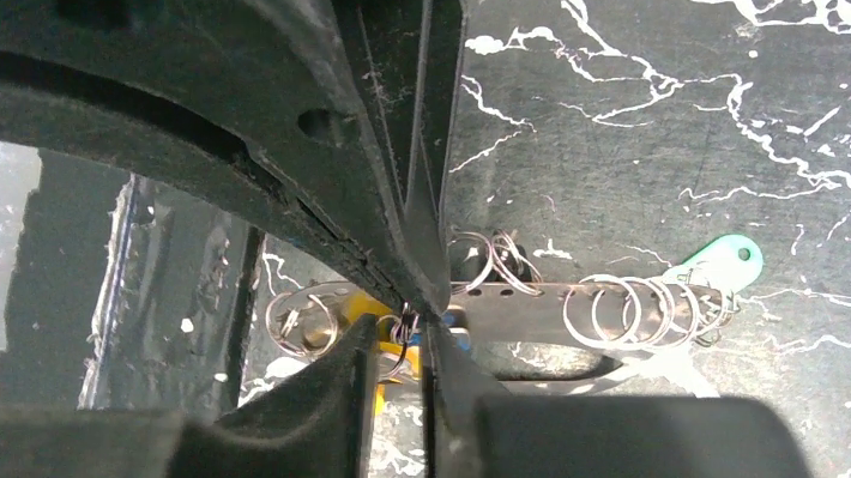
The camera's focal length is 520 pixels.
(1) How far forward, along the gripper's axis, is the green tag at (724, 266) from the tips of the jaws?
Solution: Around 5.6 cm.
